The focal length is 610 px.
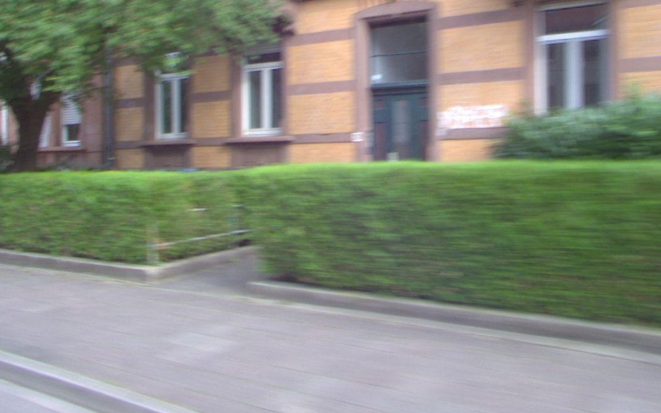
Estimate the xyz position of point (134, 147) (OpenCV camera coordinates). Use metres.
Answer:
(-4.61, -1.37, 14.53)

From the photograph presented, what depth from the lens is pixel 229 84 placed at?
516 inches

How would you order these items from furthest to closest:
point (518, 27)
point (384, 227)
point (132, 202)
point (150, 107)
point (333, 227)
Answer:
point (150, 107) → point (518, 27) → point (132, 202) → point (333, 227) → point (384, 227)

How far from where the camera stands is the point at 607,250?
4.37m

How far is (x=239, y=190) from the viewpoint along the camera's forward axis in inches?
339

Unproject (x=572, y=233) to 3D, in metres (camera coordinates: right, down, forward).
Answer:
(1.79, 0.19, 4.47)

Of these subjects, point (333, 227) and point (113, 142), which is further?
point (113, 142)

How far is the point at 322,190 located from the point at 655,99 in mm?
5383

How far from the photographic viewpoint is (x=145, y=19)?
767 centimetres

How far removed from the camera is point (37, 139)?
423 inches

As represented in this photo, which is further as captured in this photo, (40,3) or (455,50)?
(455,50)

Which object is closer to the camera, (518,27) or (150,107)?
(518,27)

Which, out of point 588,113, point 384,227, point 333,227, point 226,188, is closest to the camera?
point 384,227

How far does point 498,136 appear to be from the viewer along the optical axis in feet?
33.5

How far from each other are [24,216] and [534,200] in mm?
6907

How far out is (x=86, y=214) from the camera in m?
7.70

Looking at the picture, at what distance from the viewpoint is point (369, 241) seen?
5433 millimetres

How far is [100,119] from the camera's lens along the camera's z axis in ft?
48.8

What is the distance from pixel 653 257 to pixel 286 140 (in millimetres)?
8816

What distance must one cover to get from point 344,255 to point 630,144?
14.1 ft

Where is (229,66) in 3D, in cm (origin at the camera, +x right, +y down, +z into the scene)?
(-214, -288, 1298)

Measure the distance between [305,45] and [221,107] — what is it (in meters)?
2.39

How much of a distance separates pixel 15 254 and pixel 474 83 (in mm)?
7549
